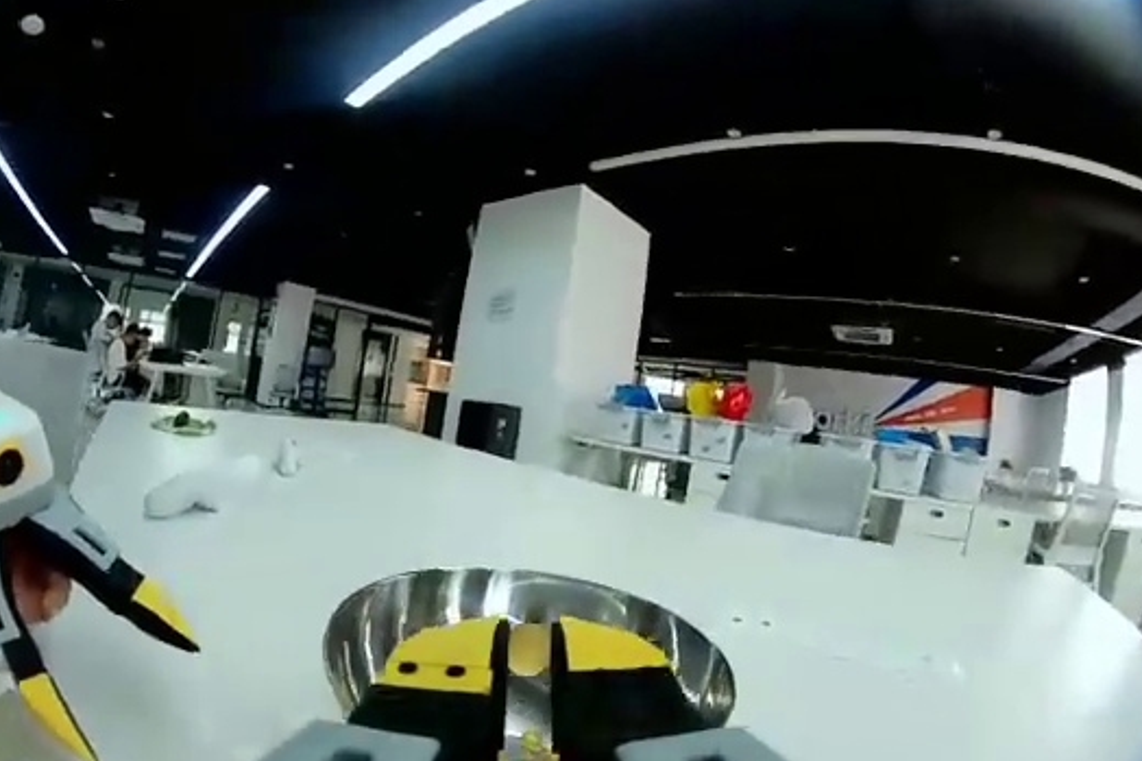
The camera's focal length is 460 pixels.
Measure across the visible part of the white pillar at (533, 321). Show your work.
True size: about 136.0 cm
Edges: (463, 310), (638, 338)
Apparent size = sqrt((638 - 463)^2 + (338 - 310)^2) = 177 px
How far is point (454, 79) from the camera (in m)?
2.260
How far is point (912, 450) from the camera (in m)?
1.582
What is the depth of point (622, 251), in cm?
336.9
